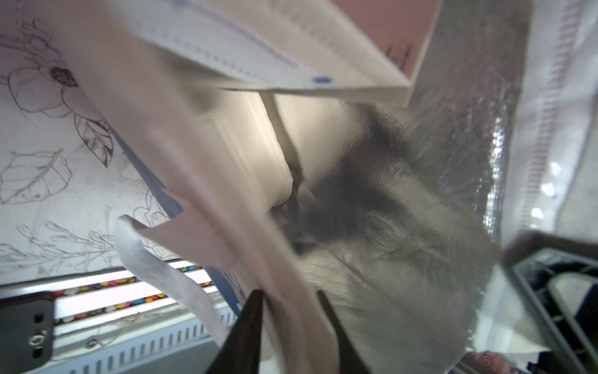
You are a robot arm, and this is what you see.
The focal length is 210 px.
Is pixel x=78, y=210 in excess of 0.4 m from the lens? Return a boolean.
False
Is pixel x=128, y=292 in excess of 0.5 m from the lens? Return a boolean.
False
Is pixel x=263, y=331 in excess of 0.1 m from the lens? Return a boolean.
False
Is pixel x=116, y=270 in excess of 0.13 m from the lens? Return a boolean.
True
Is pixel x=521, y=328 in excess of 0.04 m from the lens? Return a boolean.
True
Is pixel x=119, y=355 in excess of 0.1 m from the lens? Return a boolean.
True
